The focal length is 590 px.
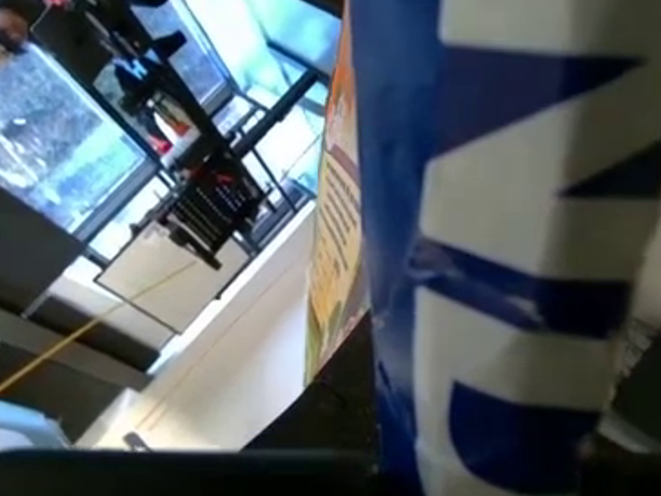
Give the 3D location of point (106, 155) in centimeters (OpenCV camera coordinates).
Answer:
(-154.6, -64.1, 404.2)

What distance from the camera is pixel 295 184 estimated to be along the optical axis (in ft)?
16.434

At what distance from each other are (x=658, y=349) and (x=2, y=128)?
12.034 ft

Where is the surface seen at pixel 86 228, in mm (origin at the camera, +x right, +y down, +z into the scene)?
(-1731, -144, 4175)

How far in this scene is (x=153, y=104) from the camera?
2.556 meters

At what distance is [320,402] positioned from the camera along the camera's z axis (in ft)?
0.227

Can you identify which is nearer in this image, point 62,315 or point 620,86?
point 620,86

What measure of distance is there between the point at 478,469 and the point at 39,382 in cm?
505.3

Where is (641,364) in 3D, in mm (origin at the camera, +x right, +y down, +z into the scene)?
(1304, 486, 2450)

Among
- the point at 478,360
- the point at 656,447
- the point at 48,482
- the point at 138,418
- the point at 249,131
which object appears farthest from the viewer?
the point at 138,418

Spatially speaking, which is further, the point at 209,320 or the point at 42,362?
the point at 209,320

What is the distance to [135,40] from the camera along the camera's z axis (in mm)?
1980

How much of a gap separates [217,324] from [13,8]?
121.77 inches

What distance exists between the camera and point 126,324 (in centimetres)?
477.6

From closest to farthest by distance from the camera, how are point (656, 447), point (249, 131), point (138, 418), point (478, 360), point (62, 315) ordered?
1. point (478, 360)
2. point (656, 447)
3. point (249, 131)
4. point (62, 315)
5. point (138, 418)

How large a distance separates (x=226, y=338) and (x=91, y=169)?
5.672 feet

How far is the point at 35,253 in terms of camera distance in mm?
3988

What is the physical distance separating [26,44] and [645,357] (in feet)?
9.563

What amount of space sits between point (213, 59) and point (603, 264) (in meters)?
4.208

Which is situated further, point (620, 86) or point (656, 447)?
point (656, 447)

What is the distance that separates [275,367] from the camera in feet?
15.523

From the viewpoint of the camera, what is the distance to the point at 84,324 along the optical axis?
14.838 feet

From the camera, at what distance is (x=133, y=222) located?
4.252m
